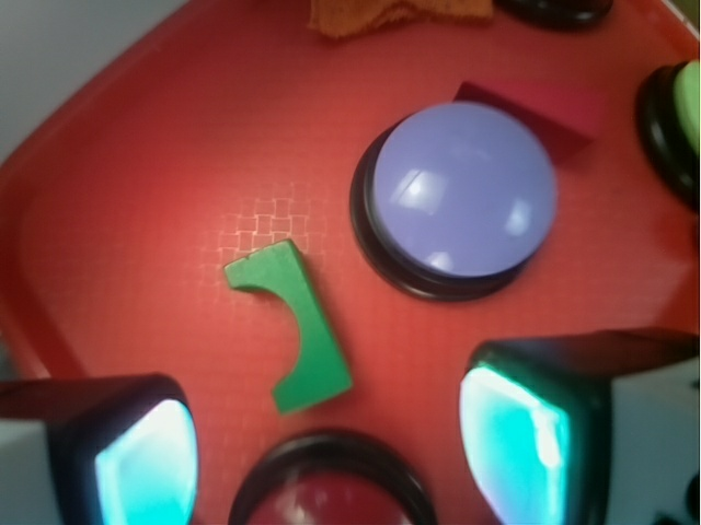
### is the point at [171, 322] further away than 4 inches from cam
Return a boolean.
true

### distance from the point at [542, 281] to the point at [459, 34]?
The point at [542, 281] and the point at [459, 34] sit about 5.3 inches from each other.

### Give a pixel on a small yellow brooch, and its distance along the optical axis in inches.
I can't answer that: there isn't a small yellow brooch in the photo.

### the depth at the block at [315, 335]?
The distance from the camera to the block at [315, 335] is 5.2 inches.

